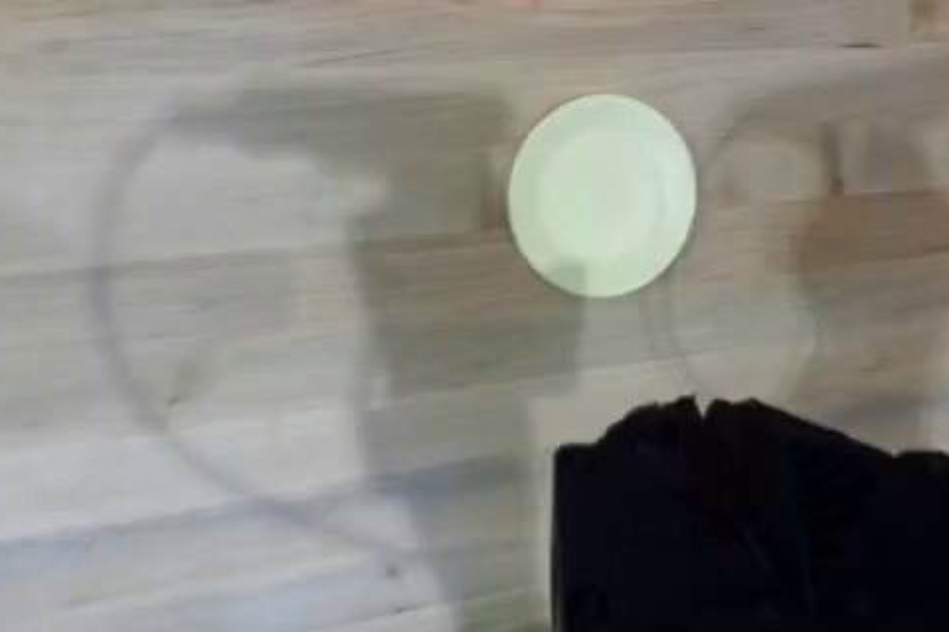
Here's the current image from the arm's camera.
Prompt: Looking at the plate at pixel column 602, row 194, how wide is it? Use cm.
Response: 11.6

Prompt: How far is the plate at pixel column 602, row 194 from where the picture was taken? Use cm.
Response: 42.2

